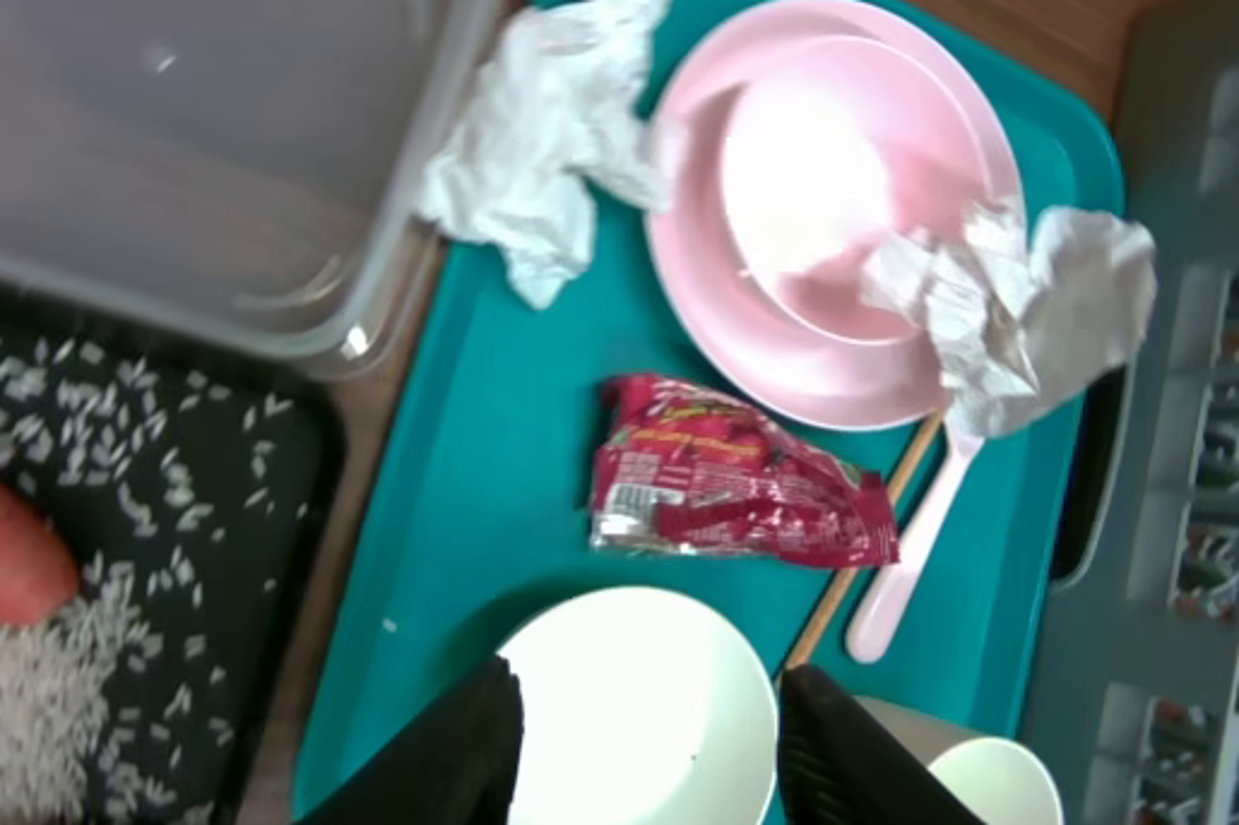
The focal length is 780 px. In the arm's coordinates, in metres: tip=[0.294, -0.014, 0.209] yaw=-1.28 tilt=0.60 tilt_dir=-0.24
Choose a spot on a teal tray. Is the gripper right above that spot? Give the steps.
Teal tray: pixel (470, 556)
Going straight down, the gripper lands at: (466, 531)
Error right in the image ≈ 0.002 m
Error up in the image ≈ -0.010 m
Image right, in the arm's axes = (cos(yaw), sin(yaw)) = (cos(-1.28), sin(-1.28)) = (0.287, -0.958)
Image up, in the arm's axes = (-sin(yaw), cos(yaw)) = (0.958, 0.287)
Move = error right × image right + error up × image up = 0.002 × (0.287, -0.958) + (-0.010) × (0.958, 0.287) = (-0.009, -0.005) m
Goal = tip + move = (0.294, -0.014) + (-0.009, -0.005) = (0.285, -0.019) m
Length of the move = √((-0.009)² + (-0.005)²) = 0.010 m
Lined up (within 0.02 m)? 0.010 < 0.02, so yes
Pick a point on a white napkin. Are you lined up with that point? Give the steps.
White napkin: pixel (549, 131)
Going straight down, the gripper lands at: (466, 531)
Error right in the image ≈ 0.023 m
Error up in the image ≈ 0.144 m
Image right, in the arm's axes = (cos(yaw), sin(yaw)) = (cos(-1.28), sin(-1.28)) = (0.287, -0.958)
Image up, in the arm's axes = (-sin(yaw), cos(yaw)) = (0.958, 0.287)
Move = error right × image right + error up × image up = 0.023 × (0.287, -0.958) + 0.144 × (0.958, 0.287) = (0.145, 0.019) m
Goal = tip + move = (0.294, -0.014) + (0.145, 0.019) = (0.439, 0.005) m
Length of the move = √(0.145² + 0.019²) = 0.146 m
Lined up (within 0.02 m)? 0.146 ≥ 0.02, so no
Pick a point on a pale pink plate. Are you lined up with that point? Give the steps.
Pale pink plate: pixel (850, 388)
Going straight down, the gripper lands at: (466, 531)
Error right in the image ≈ 0.164 m
Error up in the image ≈ 0.059 m
Image right, in the arm's axes = (cos(yaw), sin(yaw)) = (cos(-1.28), sin(-1.28)) = (0.287, -0.958)
Image up, in the arm's axes = (-sin(yaw), cos(yaw)) = (0.958, 0.287)
Move = error right × image right + error up × image up = 0.164 × (0.287, -0.958) + 0.059 × (0.958, 0.287) = (0.104, -0.140) m
Goal = tip + move = (0.294, -0.014) + (0.104, -0.140) = (0.398, -0.154) m
Length of the move = √(0.104² + (-0.140)²) = 0.174 m
Lined up (within 0.02 m)? 0.174 ≥ 0.02, so no
